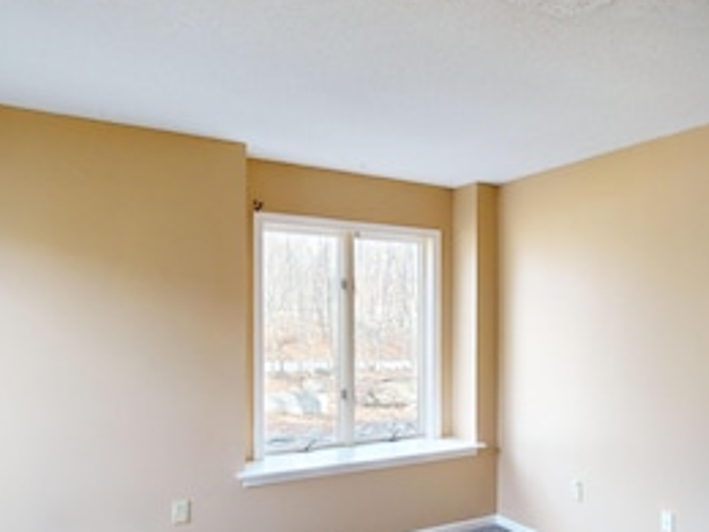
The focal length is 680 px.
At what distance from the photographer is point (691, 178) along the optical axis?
3120mm

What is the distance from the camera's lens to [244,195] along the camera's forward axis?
4029 mm

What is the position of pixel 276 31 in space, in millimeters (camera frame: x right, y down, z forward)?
(-215, -771, 2479)

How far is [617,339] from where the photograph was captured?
3543 mm

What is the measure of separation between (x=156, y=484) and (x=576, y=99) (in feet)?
9.22

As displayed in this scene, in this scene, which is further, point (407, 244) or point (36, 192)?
point (407, 244)

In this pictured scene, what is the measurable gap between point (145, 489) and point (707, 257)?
3042 mm

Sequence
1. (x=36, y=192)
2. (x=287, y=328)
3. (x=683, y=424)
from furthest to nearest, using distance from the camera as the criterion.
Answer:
(x=287, y=328), (x=36, y=192), (x=683, y=424)

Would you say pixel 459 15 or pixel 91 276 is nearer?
pixel 459 15

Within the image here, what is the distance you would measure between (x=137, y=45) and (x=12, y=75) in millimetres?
726

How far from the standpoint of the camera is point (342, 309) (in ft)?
15.0

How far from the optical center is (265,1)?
2266mm

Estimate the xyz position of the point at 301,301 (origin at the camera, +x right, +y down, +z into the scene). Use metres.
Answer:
(-0.27, 0.24, 4.49)

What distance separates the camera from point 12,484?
353 centimetres

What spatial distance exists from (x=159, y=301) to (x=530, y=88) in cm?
217

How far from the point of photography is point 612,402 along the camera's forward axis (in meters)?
3.56

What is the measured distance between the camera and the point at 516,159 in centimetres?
397

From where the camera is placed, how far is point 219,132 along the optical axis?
384cm

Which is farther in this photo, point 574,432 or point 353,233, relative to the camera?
point 353,233

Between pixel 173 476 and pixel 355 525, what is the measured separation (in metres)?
1.10

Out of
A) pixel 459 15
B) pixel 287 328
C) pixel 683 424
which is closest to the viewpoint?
pixel 459 15

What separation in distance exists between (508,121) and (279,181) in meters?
1.65

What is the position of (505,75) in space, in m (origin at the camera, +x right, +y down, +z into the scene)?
(0.61, -0.75, 2.67)
